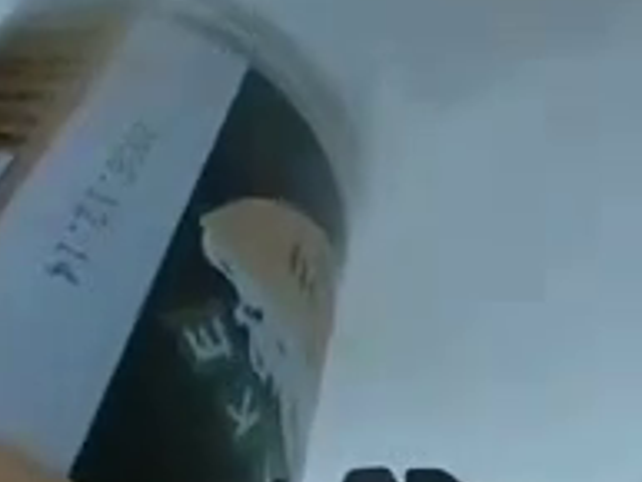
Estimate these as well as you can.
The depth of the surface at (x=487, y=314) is 16.5 cm.
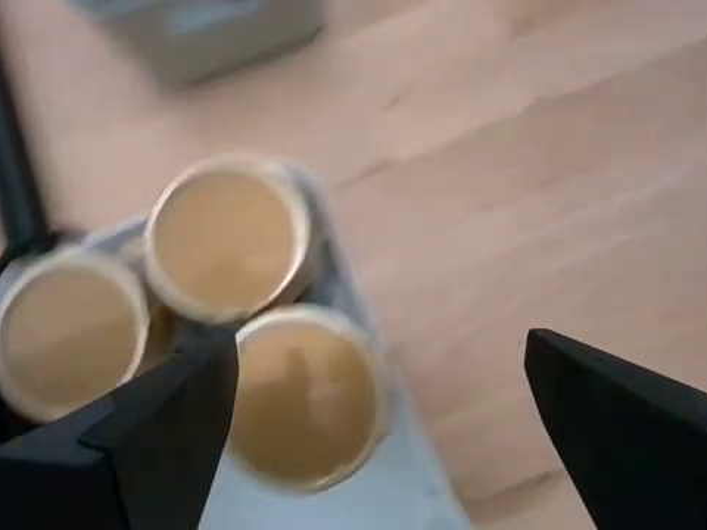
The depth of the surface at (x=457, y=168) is 28.4 cm.
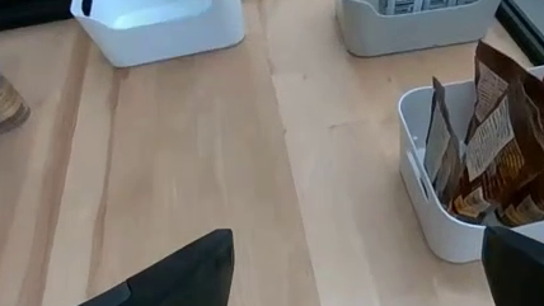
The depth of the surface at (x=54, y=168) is 46.4 cm.
